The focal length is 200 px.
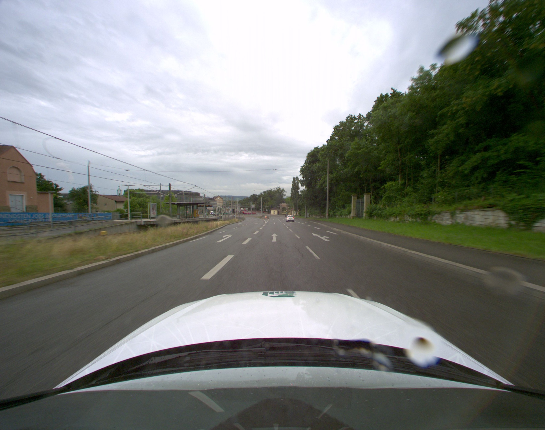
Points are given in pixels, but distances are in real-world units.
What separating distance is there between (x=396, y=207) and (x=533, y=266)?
16.8 m

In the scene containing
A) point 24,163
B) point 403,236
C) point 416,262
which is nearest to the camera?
point 416,262

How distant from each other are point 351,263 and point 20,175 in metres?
56.6

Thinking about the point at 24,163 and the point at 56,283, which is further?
the point at 24,163

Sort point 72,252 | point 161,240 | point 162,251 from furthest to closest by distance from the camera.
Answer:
point 161,240 → point 162,251 → point 72,252

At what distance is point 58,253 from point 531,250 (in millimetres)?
15612

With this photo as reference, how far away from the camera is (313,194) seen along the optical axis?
50.3m

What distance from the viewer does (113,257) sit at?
23.9 ft

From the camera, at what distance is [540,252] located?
6.05m

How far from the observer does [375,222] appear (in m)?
21.8

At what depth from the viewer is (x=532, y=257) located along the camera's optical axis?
5.95 m

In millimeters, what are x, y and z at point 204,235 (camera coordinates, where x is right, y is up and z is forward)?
(-5732, -1692, 16158)

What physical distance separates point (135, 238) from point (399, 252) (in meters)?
12.3

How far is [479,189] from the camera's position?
527 inches

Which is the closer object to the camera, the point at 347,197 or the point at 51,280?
the point at 51,280

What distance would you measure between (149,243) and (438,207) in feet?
64.1

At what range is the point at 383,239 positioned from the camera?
36.6 feet

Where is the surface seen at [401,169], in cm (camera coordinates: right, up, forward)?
(1613, 563, 2617)

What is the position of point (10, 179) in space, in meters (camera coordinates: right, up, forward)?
(-44.53, 5.69, 34.15)

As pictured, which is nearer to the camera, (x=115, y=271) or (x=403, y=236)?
(x=115, y=271)

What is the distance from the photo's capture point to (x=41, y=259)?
6406 mm

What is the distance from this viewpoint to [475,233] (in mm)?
9651

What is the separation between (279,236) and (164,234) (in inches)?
303
